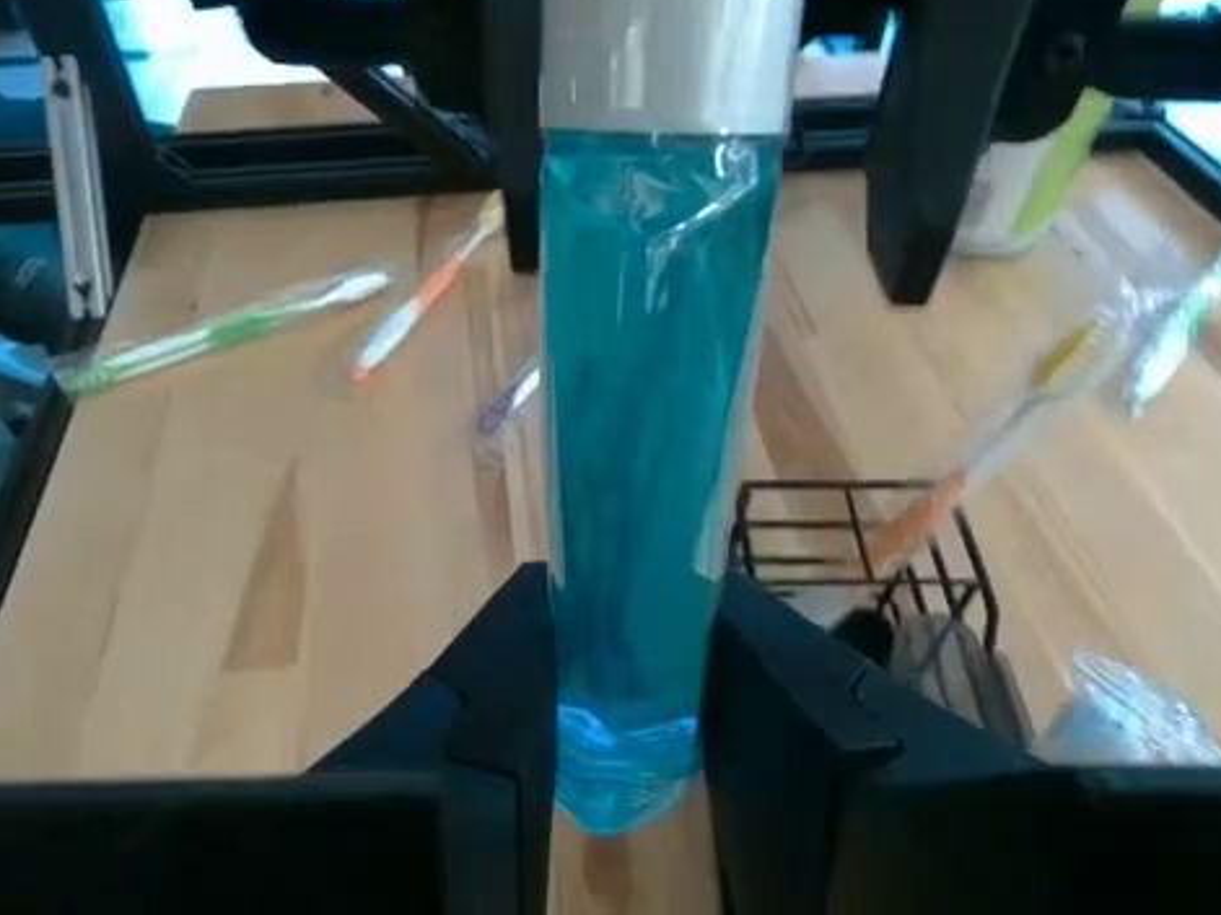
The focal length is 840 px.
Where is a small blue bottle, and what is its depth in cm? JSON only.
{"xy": [670, 50], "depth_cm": 6.3}
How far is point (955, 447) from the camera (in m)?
0.42
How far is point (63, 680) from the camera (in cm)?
34.1
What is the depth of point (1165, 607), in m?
0.36
